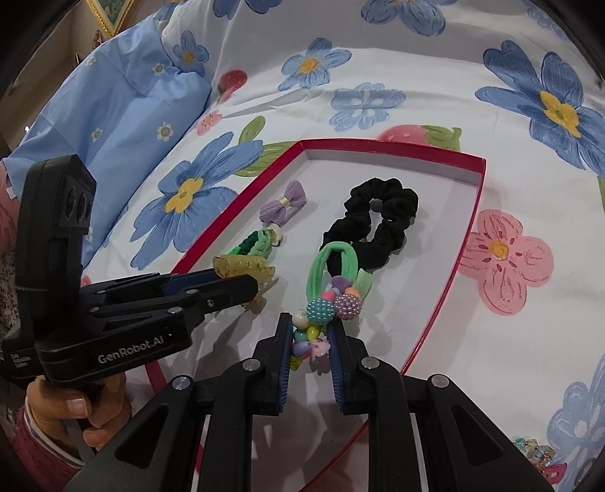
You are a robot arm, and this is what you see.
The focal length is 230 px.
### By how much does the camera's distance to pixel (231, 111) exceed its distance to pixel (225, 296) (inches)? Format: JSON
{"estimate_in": 10.7}

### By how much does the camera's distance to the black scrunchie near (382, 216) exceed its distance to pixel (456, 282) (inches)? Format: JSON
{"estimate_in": 1.3}

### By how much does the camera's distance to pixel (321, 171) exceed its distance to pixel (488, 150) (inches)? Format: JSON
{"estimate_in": 3.5}

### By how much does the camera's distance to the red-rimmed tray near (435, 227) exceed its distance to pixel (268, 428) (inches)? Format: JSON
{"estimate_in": 1.4}

